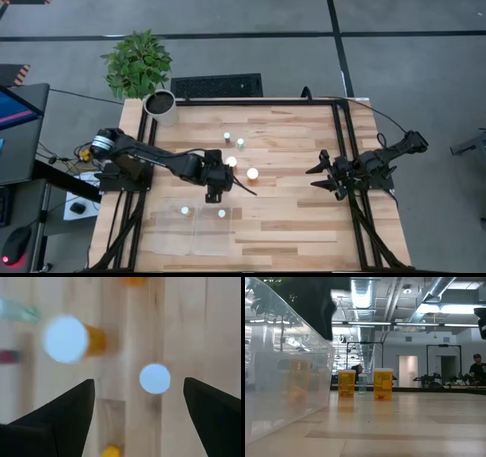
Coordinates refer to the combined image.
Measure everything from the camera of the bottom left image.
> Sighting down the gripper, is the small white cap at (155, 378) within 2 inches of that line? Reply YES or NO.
YES
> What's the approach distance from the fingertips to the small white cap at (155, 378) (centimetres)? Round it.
5
